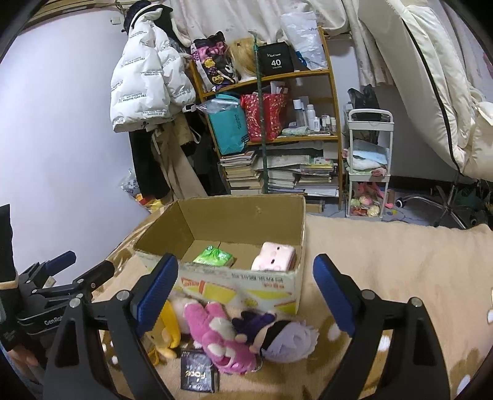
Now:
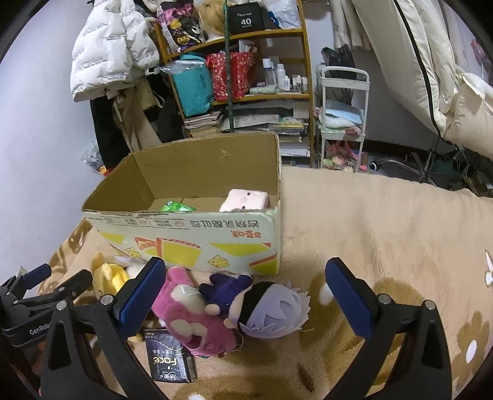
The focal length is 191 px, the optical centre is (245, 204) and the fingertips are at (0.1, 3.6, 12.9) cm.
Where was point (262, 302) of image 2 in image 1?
[280, 335]
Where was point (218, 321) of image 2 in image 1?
[245, 347]
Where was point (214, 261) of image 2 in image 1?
[246, 301]
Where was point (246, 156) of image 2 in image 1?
[278, 213]
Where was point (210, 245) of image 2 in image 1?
[245, 290]
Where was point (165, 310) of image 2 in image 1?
[203, 336]
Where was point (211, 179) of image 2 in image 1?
[246, 230]
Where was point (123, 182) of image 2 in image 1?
[168, 226]
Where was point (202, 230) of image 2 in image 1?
[239, 280]
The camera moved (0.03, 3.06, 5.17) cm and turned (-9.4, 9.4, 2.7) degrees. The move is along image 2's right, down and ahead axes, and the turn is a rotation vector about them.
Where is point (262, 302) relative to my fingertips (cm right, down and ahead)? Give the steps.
In image 1: (280, 335)
Lens distortion: too large to triangulate
Depth by eye: about 14.4 cm
Right of the camera: about 1.4 cm
Down from the camera: about 8.2 cm
Offset = (right, down, depth) - fingertips = (1.4, 8.2, 14.4) - (0.1, 3.6, 12.9) = (1.3, 4.6, 1.5) cm
Is that point where the fingertips would close? no
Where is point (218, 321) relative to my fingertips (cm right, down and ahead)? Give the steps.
In image 1: (245, 347)
Lens distortion: too large to triangulate
Depth by eye: about 15.4 cm
Right of the camera: about -2.5 cm
Down from the camera: about 11.1 cm
Offset = (right, down, depth) - fingertips = (-2.5, 11.1, 15.4) - (0.1, 3.6, 12.9) = (-2.6, 7.5, 2.5) cm
Is that point where the fingertips would close? no
